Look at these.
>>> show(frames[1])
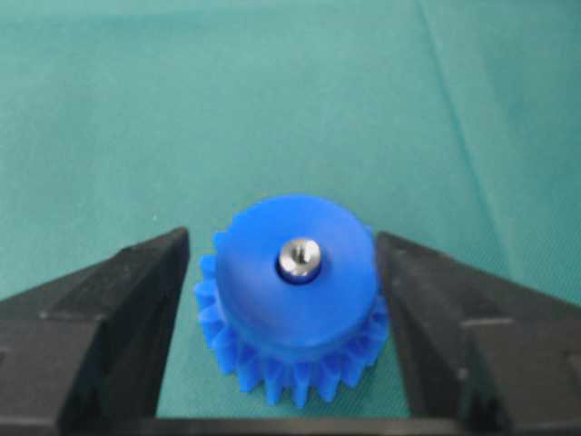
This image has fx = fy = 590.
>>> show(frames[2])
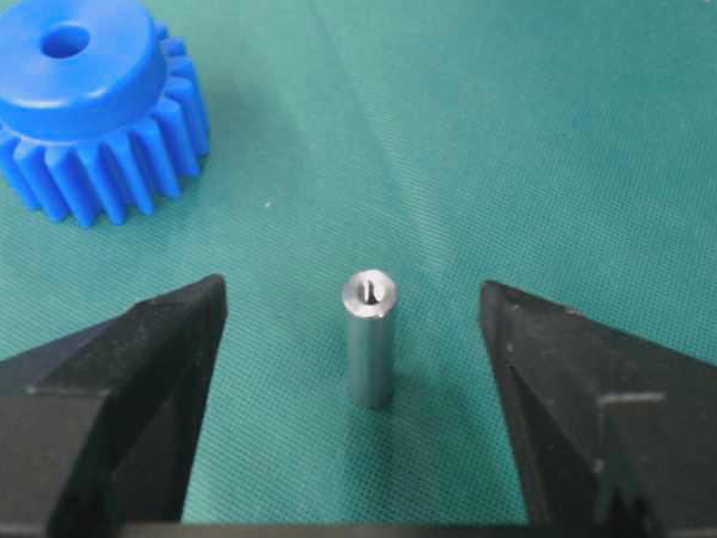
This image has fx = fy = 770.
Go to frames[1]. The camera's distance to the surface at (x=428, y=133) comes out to 25.4 cm.
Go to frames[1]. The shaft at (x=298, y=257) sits 17.0 cm from the camera.
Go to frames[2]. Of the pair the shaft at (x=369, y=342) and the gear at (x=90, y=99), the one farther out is the gear.
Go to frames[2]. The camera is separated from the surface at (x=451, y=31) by 27.7 cm.
